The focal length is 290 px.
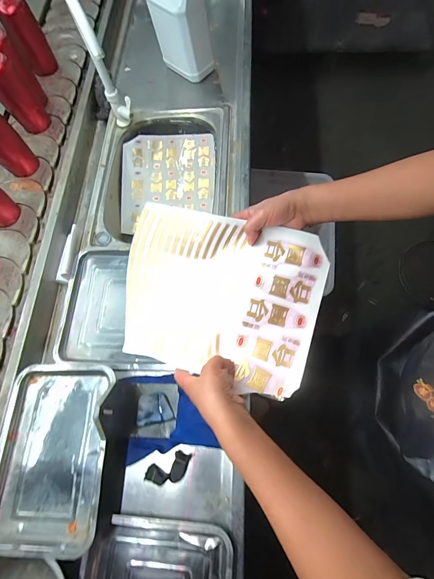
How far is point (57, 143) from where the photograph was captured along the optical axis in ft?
2.899

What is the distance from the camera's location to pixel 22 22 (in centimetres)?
91.1

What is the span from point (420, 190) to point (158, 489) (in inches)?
24.98

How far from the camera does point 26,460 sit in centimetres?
55.1

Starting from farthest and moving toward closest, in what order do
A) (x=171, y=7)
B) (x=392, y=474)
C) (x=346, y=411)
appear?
(x=171, y=7), (x=346, y=411), (x=392, y=474)

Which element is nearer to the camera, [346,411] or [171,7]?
[346,411]

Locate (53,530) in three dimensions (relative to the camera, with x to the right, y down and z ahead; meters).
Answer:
(-0.272, 0.407, 0.494)

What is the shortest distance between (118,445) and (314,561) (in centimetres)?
41.2

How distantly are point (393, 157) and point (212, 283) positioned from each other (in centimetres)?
202.2

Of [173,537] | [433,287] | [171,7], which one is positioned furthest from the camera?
[433,287]

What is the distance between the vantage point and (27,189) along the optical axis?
0.824 meters

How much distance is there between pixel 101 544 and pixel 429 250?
1474 mm

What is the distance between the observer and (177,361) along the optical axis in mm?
464

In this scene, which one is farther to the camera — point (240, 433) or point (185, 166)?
point (185, 166)

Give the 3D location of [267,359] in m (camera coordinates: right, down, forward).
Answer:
(0.077, 0.105, 0.416)

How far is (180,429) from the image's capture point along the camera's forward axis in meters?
0.536

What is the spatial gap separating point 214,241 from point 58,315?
0.482 metres

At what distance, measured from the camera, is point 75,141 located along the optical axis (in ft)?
2.852

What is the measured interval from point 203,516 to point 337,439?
33.6 centimetres

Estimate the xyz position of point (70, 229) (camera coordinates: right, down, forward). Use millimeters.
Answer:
(-360, -146, 779)

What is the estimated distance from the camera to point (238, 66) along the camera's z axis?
970 mm

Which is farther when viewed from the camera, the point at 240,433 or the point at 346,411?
the point at 346,411

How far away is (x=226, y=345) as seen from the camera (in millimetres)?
433
